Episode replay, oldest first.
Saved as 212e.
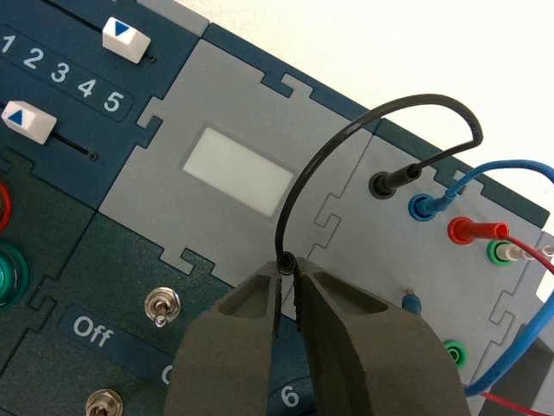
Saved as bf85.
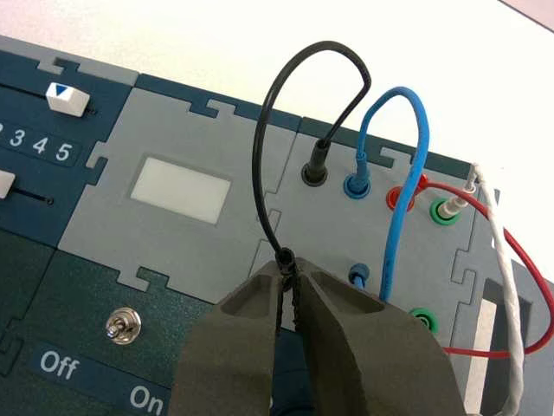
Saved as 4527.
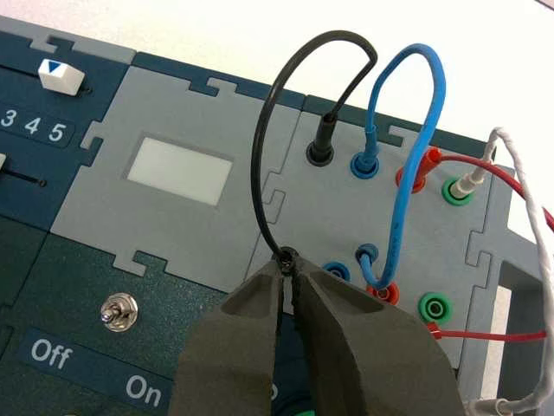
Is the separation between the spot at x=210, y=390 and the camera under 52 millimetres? No.
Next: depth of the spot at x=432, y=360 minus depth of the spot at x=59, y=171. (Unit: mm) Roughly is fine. About -111 millimetres.
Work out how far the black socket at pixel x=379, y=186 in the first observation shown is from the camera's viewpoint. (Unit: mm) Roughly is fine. About 176 millimetres.
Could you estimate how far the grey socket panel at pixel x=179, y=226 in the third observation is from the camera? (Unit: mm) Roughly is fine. About 176 millimetres.
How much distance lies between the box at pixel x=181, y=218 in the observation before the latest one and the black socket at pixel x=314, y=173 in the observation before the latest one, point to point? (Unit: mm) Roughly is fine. About 71 millimetres.
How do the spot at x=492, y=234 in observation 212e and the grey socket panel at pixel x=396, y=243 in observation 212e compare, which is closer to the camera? The spot at x=492, y=234 in observation 212e.
